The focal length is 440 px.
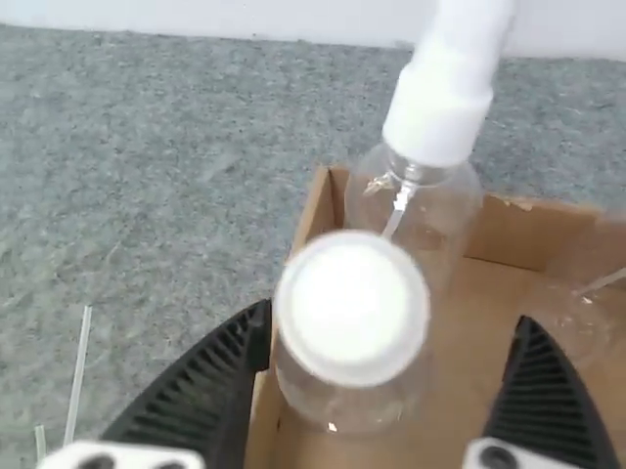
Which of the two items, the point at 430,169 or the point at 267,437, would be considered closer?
the point at 430,169

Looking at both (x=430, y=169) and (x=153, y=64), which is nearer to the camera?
(x=430, y=169)

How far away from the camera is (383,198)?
12.7 centimetres

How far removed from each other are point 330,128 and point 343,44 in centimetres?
8.0

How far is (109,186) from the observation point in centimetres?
25.5

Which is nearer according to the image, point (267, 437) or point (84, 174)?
point (267, 437)

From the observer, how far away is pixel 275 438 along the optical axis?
181 mm

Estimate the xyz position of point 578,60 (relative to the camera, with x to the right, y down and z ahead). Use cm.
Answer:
(16.7, -11.5, 28.8)

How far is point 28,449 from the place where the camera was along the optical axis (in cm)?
18.5

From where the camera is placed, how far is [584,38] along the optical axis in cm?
27.8

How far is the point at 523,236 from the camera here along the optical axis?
0.632ft

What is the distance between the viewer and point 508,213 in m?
0.183

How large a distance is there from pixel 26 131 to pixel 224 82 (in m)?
0.129

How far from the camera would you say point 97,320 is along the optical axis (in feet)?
0.698

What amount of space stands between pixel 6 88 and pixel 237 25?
0.542 feet

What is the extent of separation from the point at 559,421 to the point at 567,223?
116mm

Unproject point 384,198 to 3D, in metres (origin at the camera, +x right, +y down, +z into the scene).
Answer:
(0.018, -0.011, 0.127)

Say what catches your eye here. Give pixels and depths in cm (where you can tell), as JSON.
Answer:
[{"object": "thin dip tube", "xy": [79, 371], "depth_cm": 20.1}, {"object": "capped bottle", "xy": [352, 313]}]
